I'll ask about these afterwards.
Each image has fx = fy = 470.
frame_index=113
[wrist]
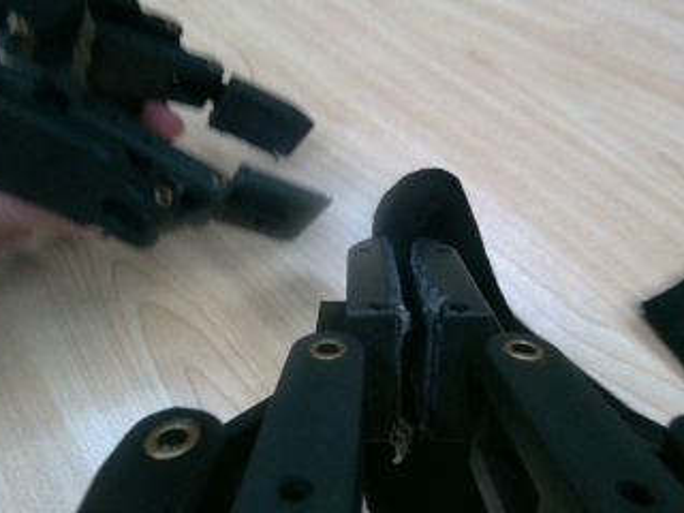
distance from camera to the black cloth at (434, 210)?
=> 143 millimeters
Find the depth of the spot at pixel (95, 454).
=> 170 millimeters
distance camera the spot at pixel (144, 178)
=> 131 millimeters
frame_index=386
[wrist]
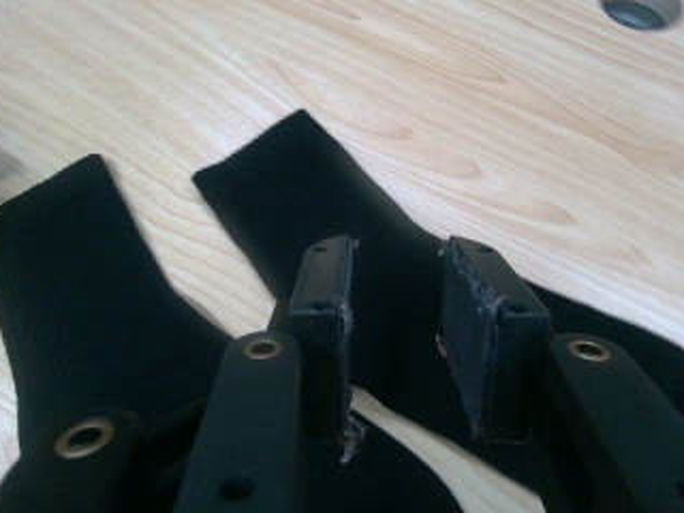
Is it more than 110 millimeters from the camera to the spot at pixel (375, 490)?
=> Yes
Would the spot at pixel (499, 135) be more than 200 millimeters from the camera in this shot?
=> Yes
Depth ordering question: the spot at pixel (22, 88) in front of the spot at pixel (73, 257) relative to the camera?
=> No
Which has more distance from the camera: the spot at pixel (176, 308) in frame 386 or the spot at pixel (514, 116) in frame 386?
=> The spot at pixel (514, 116) in frame 386
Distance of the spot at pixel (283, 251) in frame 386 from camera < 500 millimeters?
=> Yes
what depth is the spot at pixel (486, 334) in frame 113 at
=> 77 millimeters
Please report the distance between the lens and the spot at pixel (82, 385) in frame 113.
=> 184 millimeters
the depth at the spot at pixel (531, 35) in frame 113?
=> 274 millimeters
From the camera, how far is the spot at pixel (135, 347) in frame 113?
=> 191 millimeters
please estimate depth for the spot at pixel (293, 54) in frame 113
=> 285 millimeters
